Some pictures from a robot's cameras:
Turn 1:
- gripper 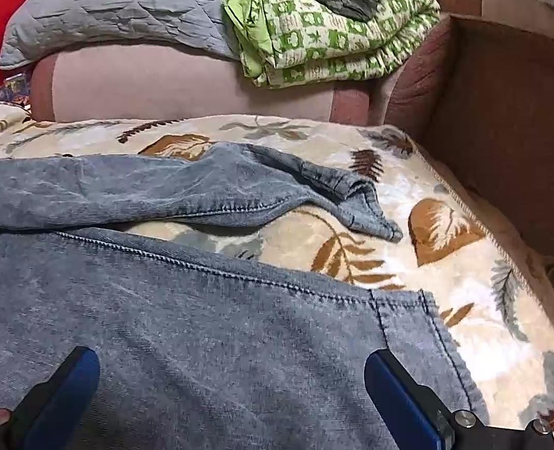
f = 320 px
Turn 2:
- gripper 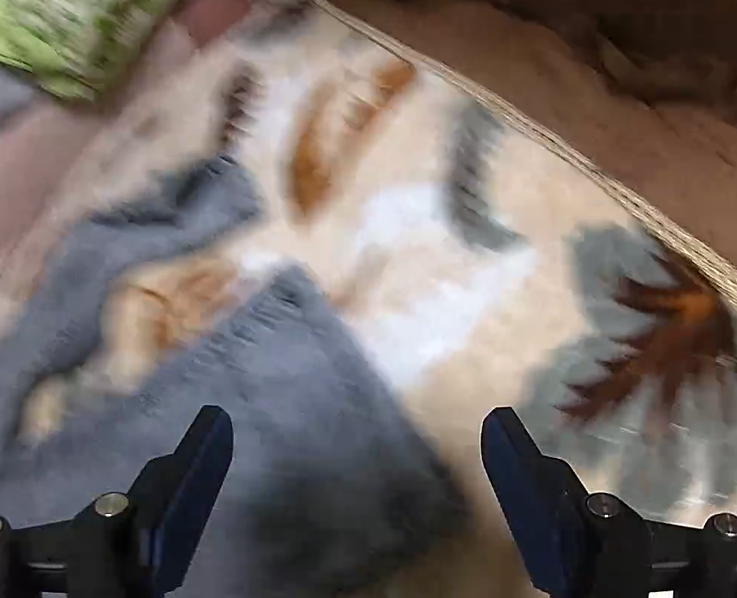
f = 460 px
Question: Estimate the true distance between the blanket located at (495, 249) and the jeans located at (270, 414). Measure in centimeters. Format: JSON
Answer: {"answer_cm": 13.7}

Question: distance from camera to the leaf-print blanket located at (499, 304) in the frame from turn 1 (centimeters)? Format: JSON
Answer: {"answer_cm": 25.6}

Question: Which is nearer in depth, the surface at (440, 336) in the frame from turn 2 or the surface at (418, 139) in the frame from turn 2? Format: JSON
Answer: {"answer": "surface at (440, 336) in the frame from turn 2"}

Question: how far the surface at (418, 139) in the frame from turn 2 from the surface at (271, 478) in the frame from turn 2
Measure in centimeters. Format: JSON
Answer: {"answer_cm": 21.7}

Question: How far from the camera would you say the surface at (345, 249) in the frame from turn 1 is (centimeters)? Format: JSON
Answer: {"answer_cm": 26.9}

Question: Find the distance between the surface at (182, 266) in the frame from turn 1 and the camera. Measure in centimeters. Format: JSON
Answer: {"answer_cm": 22.4}

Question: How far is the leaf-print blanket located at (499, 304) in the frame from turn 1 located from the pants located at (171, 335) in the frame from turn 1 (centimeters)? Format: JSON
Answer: {"answer_cm": 29.8}

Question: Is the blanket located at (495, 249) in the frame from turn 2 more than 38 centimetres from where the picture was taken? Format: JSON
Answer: {"answer": false}

